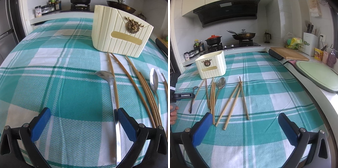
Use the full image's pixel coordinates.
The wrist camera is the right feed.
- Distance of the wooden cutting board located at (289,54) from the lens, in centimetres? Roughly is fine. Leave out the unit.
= 49
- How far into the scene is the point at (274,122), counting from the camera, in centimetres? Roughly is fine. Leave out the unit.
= 20
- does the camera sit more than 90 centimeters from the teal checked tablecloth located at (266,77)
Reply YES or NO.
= NO
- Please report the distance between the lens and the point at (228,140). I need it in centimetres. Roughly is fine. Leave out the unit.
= 16
